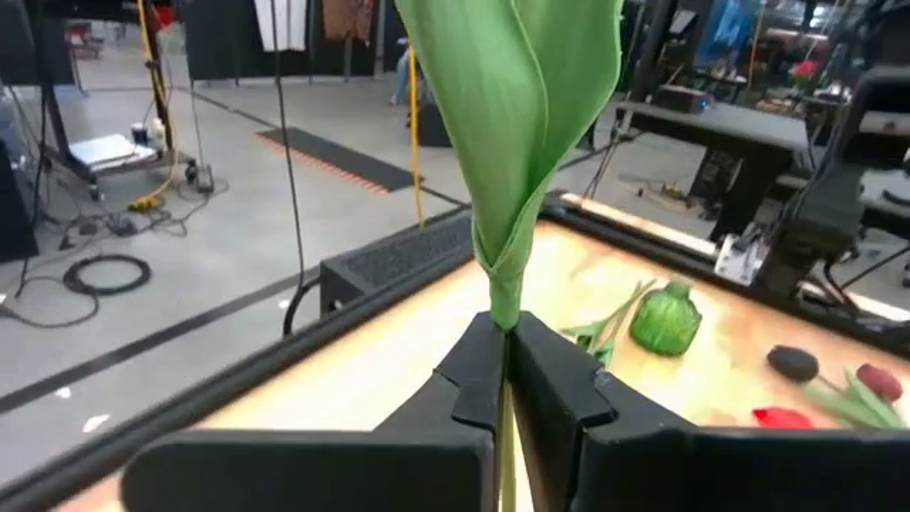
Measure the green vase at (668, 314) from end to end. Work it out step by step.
True size ≈ 8.2 cm
Opposite edges: (654, 351), (682, 283)
Apparent size = √((682 - 654)² + (351 - 283)²) = 74 px
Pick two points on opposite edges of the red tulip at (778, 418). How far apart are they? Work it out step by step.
True size ≈ 4.3 cm
Opposite edges: (757, 418), (808, 418)
Apparent size = 808 - 757 = 51 px
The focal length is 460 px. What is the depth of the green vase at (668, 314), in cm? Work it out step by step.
Depth = focal length × true size / apparent size = 460 × 8.2 / 74 = 51.0 cm
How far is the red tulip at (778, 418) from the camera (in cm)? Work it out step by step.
Depth = focal length × true size / apparent size = 460 × 4.3 / 51 = 38.8 cm
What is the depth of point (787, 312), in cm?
64.3
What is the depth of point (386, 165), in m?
3.619
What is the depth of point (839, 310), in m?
0.637
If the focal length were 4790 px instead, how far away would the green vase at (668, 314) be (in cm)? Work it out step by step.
Depth = focal length × true size / apparent size = 4790 × 8.2 / 74 = 530.8 cm
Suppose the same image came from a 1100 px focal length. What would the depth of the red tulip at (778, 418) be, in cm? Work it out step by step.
Depth = focal length × true size / apparent size = 1100 × 4.3 / 51 = 92.7 cm
